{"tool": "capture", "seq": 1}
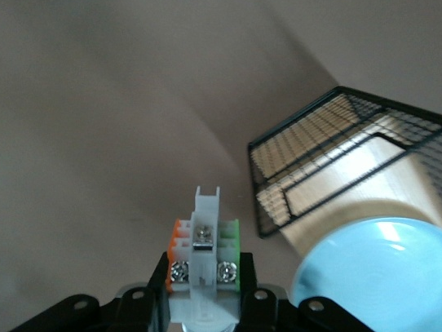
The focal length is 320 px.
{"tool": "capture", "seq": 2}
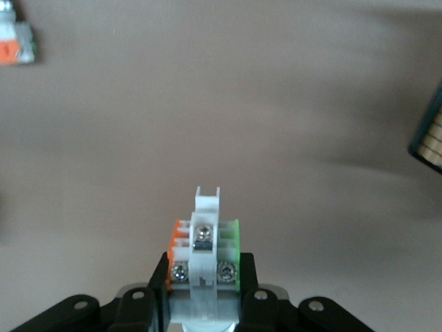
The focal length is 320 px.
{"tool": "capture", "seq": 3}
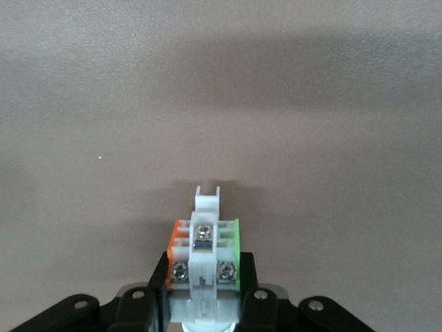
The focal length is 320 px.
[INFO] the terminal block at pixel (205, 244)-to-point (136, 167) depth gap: 34mm
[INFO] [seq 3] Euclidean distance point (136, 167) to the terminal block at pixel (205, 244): 58mm
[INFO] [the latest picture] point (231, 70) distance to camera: 142mm
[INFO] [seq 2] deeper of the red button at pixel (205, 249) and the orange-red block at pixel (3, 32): The orange-red block
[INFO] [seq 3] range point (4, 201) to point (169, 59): 115mm
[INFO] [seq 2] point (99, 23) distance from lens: 314mm
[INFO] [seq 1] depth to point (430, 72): 421mm
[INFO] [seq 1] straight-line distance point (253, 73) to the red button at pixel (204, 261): 358mm
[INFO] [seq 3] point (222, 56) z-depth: 140mm
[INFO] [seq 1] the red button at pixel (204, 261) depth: 123mm
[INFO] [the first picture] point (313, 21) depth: 410mm
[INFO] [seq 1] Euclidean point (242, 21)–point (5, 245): 542mm
